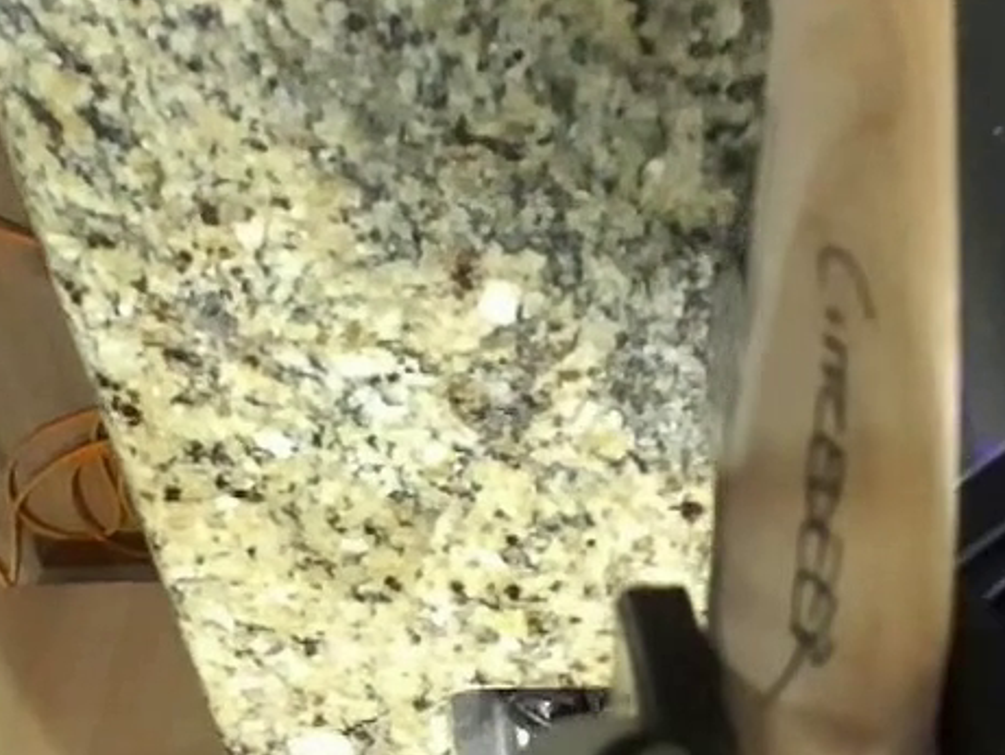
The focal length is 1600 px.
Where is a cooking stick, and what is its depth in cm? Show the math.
Position in the image: (844, 197)
Edges: (746, 342), (955, 351)
Span in the image = sqrt((955 - 746)^2 + (351 - 342)^2) = 209 px
True span ≈ 1.9 cm
Distance = focal length * true span / span in the image = 1600 * 1.9 / 209 = 14.5 cm
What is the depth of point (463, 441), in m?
0.520
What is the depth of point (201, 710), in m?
1.633
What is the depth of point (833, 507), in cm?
14.9
